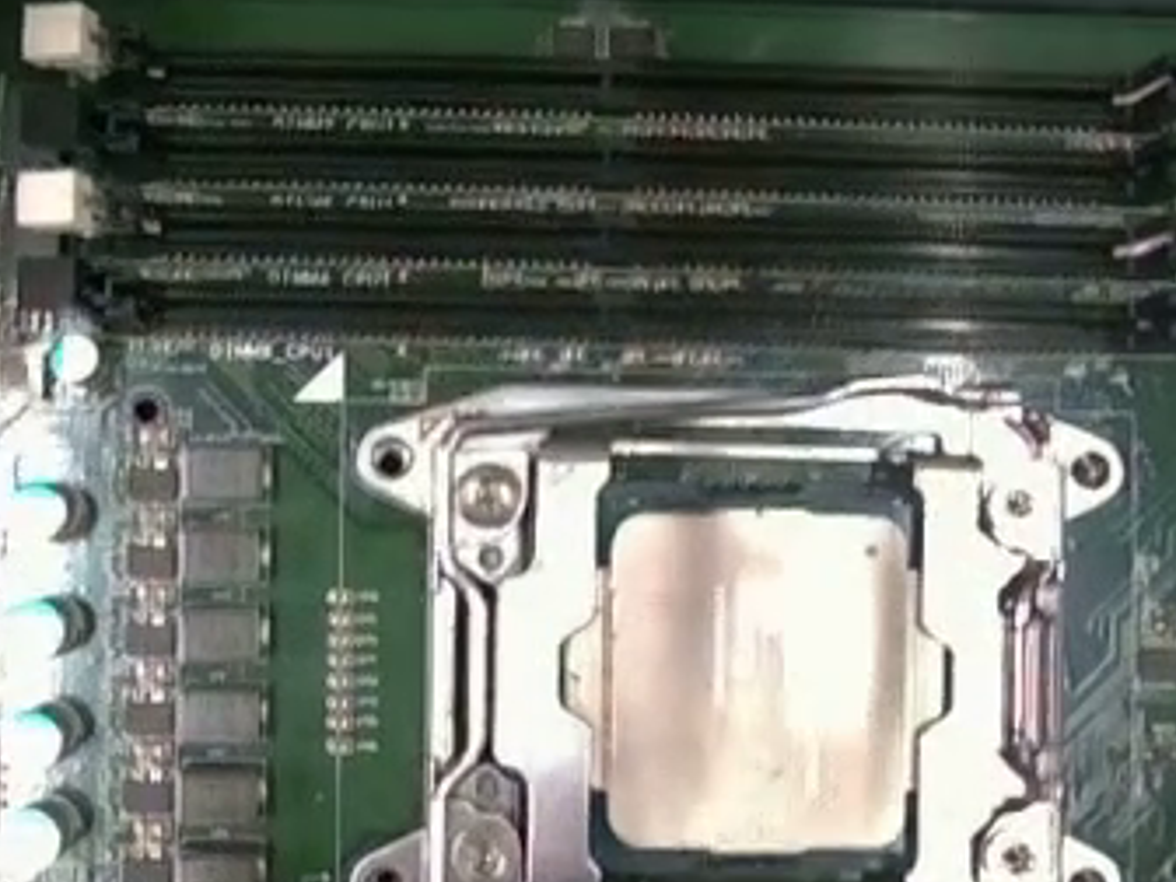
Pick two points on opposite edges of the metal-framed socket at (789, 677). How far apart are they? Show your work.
Actual size ≈ 8.3 cm
Edge pixels: (433, 675), (1060, 680)
Size in the image = √((1060 − 433)² + (680 − 675)²) = 627 px
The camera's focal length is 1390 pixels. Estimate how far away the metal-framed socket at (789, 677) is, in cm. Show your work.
Distance = focal length × actual size / size in the image = 1390 × 8.3 / 627 = 18.4 cm
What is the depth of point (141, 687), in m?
0.18
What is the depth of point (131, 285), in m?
0.17
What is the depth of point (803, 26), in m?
0.19
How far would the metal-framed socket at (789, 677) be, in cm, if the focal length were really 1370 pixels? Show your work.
Distance = focal length × actual size / size in the image = 1370 × 8.3 / 627 = 18.1 cm
